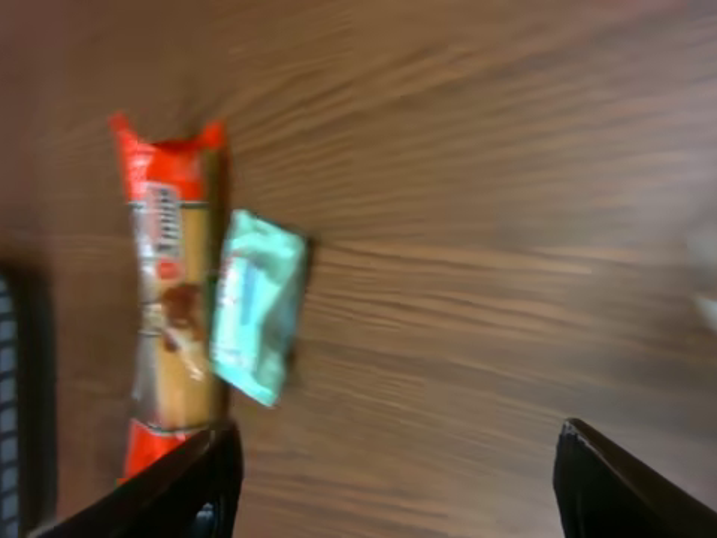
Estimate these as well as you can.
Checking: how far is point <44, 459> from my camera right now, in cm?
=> 63.0 centimeters
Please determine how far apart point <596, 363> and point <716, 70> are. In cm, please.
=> 14.9 centimeters
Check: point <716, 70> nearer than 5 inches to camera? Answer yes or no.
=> no
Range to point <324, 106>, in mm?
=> 338 millimeters
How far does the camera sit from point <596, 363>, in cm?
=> 24.3 centimeters
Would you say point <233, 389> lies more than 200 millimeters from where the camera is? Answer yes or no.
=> yes
